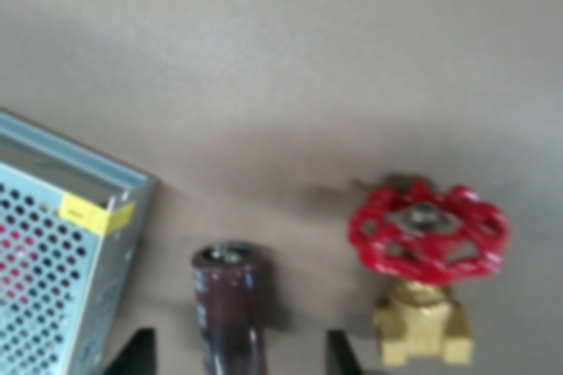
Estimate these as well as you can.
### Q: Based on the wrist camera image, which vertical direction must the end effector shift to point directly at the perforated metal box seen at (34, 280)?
Up.

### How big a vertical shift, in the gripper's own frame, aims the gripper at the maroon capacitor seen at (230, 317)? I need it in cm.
2.2 centimetres up.

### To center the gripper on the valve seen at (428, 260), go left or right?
Right.

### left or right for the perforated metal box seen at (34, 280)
Left.

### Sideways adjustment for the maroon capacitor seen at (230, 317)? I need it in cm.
0.3 centimetres to the left.

